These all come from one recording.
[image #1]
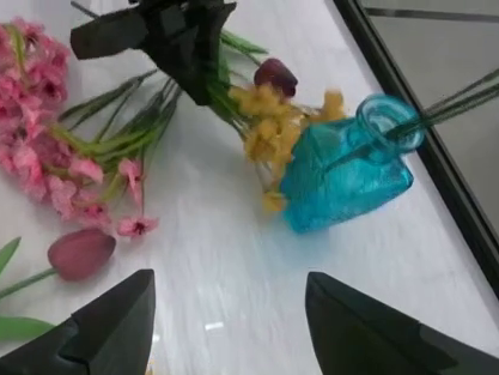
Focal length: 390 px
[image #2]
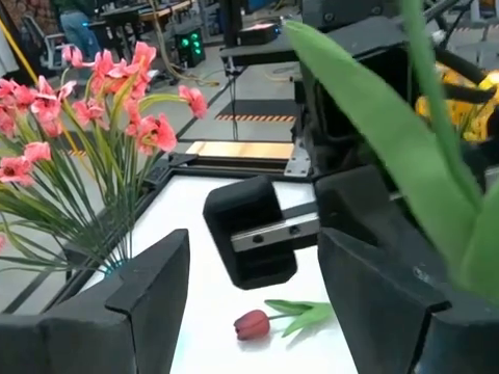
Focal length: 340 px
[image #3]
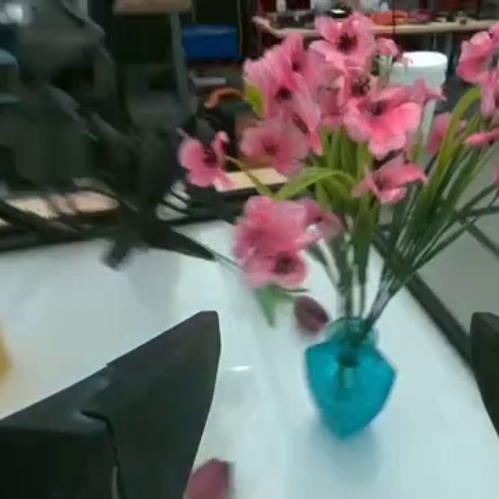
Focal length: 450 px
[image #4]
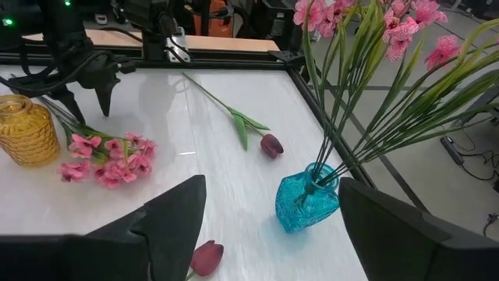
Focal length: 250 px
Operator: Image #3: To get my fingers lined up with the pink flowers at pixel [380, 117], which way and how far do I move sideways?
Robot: Right 2.6cm
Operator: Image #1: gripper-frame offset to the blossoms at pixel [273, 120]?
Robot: Right 5.0cm; up 2.0cm; forward 22.0cm
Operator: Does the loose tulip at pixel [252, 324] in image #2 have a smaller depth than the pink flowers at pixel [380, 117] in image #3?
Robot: No
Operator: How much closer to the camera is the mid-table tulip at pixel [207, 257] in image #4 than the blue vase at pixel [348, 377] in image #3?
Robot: 8.6cm
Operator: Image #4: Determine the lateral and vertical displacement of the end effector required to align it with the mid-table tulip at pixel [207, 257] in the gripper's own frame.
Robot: Left 6.7cm; down 19.7cm
